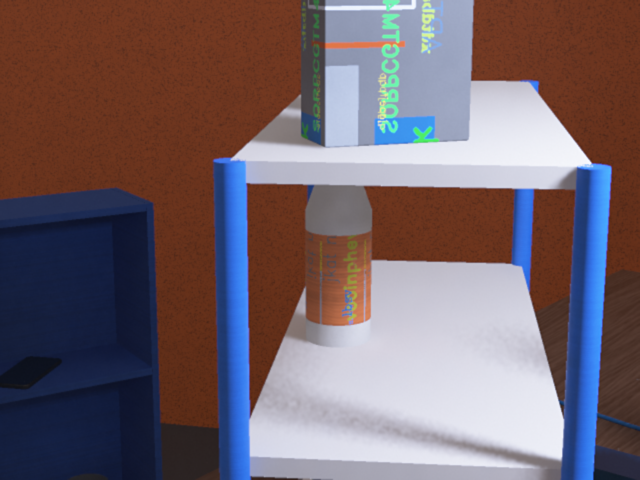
The spot at pixel (331, 298) is at a depth of 765 millimetres.
The straight-line distance between the spot at pixel (416, 250) and the bottle at pixel (338, 266) is 2496 millimetres.
Seen from the camera, the spot at pixel (637, 469) lies at a depth of 924 millimetres.
